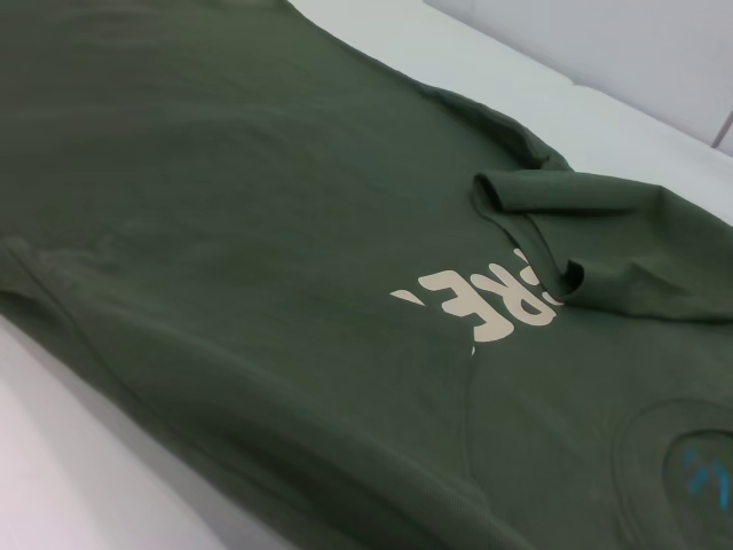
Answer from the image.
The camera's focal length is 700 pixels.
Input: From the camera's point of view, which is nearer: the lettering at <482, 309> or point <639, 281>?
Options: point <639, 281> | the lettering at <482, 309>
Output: the lettering at <482, 309>
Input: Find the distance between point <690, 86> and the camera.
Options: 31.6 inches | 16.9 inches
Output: 31.6 inches
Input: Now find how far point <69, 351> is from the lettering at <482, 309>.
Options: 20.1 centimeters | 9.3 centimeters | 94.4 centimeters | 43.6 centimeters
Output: 20.1 centimeters
